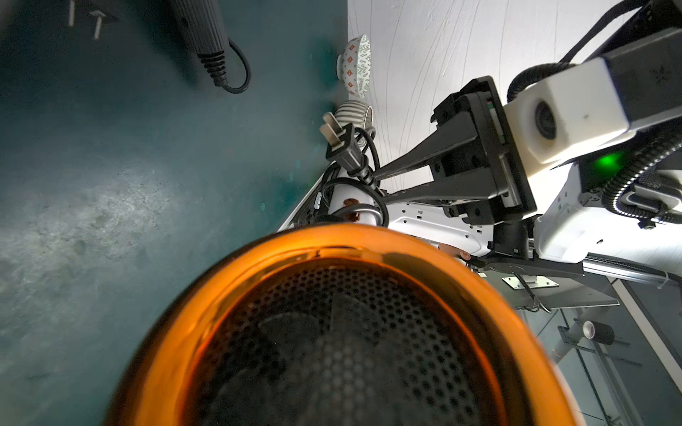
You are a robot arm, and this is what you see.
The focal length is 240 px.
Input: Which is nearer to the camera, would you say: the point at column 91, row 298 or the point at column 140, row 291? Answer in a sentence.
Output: The point at column 91, row 298 is closer.
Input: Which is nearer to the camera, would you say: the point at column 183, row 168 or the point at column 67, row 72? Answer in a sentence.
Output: The point at column 67, row 72 is closer.
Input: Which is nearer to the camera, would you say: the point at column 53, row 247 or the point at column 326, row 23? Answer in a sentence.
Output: The point at column 53, row 247 is closer.
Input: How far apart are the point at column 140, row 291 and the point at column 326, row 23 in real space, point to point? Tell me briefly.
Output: approx 18.5 in
